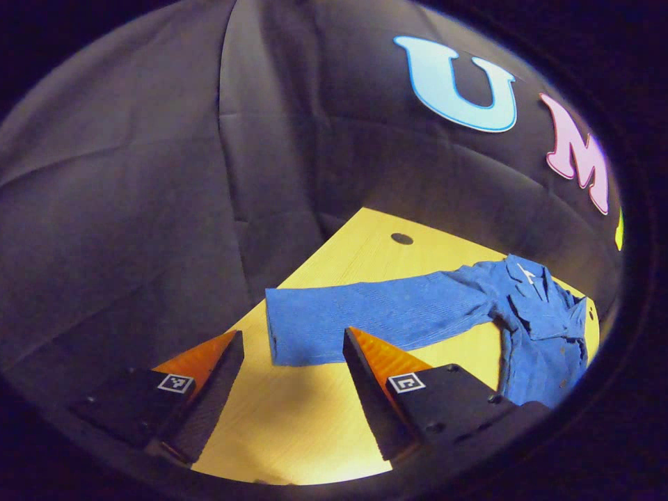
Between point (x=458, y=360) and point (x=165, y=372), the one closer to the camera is point (x=165, y=372).
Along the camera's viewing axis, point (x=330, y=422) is 0.143 m out.
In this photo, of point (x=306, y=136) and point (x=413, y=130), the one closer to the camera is point (x=413, y=130).
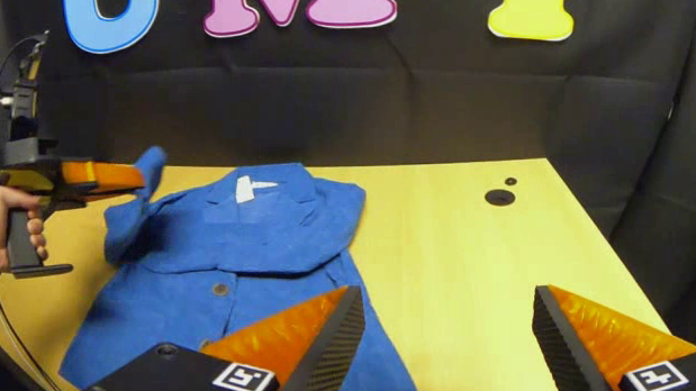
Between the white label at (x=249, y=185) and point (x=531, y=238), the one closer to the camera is point (x=531, y=238).
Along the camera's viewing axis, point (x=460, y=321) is 0.404 m out.
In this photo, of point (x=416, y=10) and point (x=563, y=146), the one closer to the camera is point (x=416, y=10).
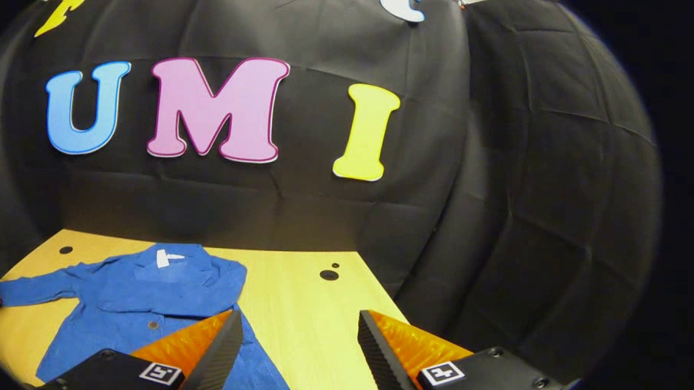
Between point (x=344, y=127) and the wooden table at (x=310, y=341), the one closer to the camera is the wooden table at (x=310, y=341).
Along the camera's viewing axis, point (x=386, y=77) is 0.697 m out.
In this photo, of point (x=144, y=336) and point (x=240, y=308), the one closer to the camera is point (x=144, y=336).
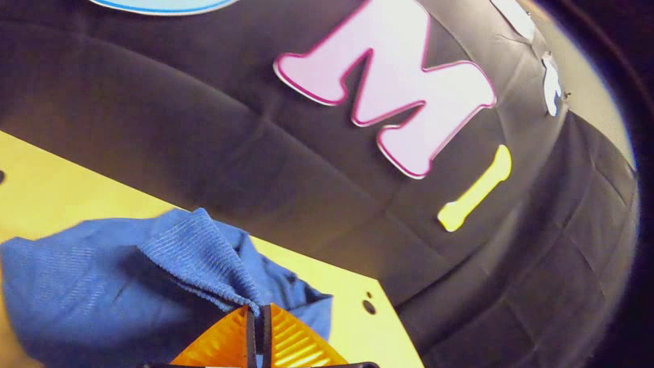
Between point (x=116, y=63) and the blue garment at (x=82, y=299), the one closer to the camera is the blue garment at (x=82, y=299).
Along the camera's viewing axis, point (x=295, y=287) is 0.401 m out.
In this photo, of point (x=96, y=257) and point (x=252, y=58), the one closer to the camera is point (x=96, y=257).
